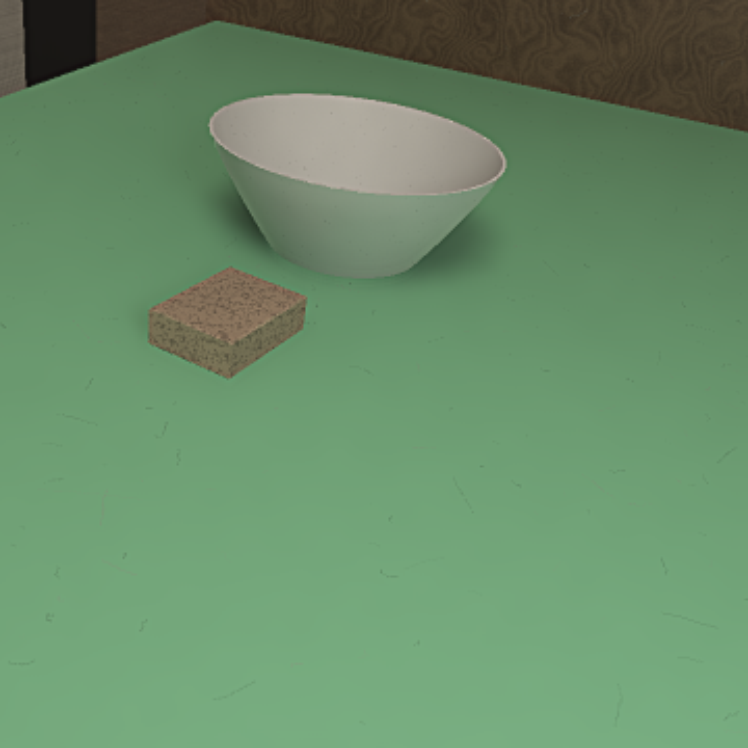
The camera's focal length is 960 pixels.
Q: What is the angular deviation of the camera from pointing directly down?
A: 59°
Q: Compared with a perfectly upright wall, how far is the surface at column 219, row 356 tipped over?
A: 0°
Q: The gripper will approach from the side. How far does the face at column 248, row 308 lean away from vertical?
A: 90°
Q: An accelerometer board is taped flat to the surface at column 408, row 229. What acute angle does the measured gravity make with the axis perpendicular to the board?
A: 60°
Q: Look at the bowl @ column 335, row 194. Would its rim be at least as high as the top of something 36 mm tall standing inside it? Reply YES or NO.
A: YES
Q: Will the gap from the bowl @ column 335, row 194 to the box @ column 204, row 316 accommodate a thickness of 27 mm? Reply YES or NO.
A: YES
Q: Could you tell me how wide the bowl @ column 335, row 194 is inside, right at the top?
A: 149 mm
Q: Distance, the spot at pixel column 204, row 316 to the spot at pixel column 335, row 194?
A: 85 mm
